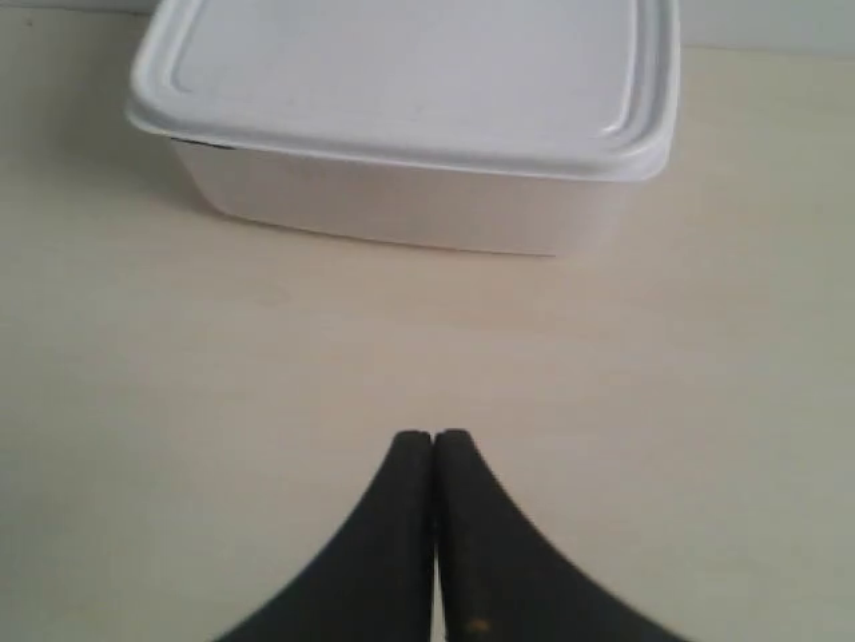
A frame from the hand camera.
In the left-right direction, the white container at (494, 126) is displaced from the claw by 2.4 cm right.
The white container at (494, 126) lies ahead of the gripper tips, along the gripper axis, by 13.7 cm.
